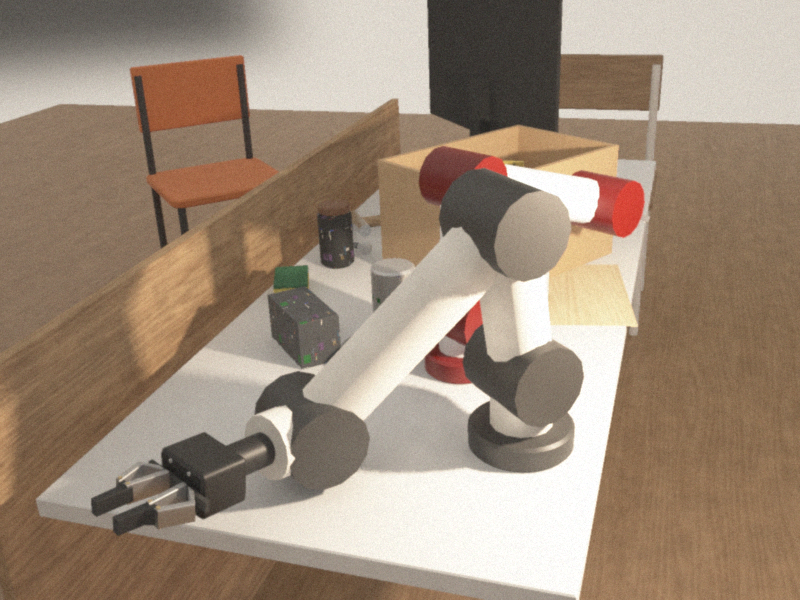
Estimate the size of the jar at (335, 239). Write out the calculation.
Actual span ~ 13.5 cm
Opposite edges: (333, 200), (338, 268)
Span in the image = sqrt((338 - 333)**2 + (268 - 200)**2) = 68 px
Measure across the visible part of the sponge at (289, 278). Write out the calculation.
Actual span ~ 6.3 cm
Opposite edges: (274, 280), (308, 276)
Span in the image = sqrt((308 - 274)**2 + (280 - 276)**2) = 34 px
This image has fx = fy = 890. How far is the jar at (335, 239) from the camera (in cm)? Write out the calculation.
Distance from the camera = focal length * actual span / span in the image = 890 * 13.5 / 68 = 176.7 cm
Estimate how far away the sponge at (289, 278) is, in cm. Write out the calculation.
Distance from the camera = focal length * actual span / span in the image = 890 * 6.3 / 34 = 164.9 cm
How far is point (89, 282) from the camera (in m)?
3.572
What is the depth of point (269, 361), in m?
1.406
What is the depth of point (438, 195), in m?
1.237
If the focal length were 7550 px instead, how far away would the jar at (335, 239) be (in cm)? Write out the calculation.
Distance from the camera = focal length * actual span / span in the image = 7550 * 13.5 / 68 = 1498.9 cm
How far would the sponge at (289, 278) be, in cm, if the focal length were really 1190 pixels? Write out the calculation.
Distance from the camera = focal length * actual span / span in the image = 1190 * 6.3 / 34 = 220.5 cm
